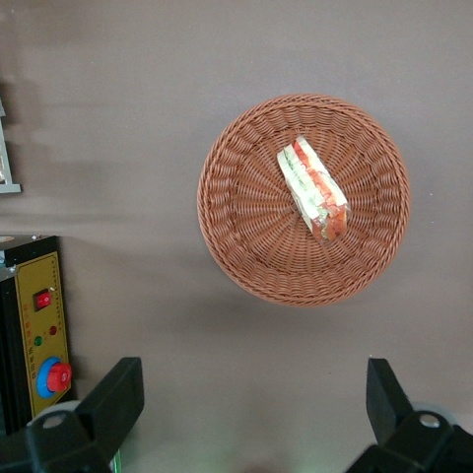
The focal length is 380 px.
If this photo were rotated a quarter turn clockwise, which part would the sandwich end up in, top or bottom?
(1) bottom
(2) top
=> (1) bottom
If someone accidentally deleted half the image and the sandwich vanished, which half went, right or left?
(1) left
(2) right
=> (2) right
